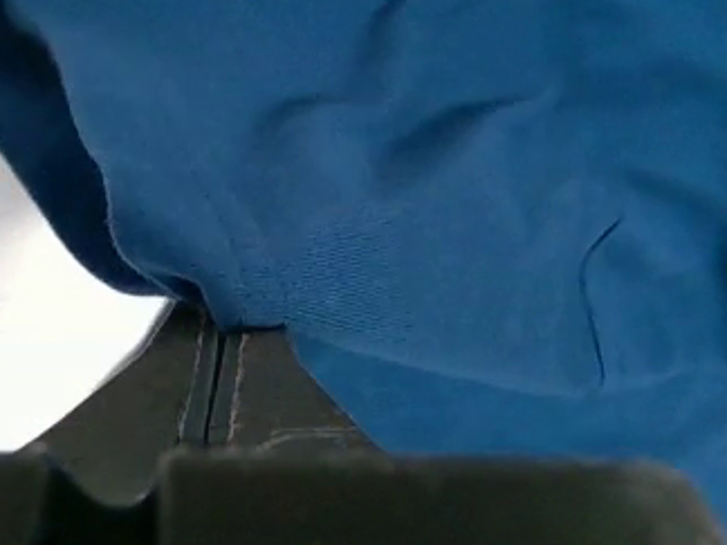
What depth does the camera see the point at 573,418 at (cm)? Roughly 36.5 centimeters from the viewpoint.
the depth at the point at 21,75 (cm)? Its depth is about 20.1 centimeters.
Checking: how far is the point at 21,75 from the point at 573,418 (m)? About 0.254 meters apart.
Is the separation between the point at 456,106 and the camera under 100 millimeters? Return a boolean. false
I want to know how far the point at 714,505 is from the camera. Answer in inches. Depth: 17.3 inches.
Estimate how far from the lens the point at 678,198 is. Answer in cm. Approximately 33.2 centimeters.
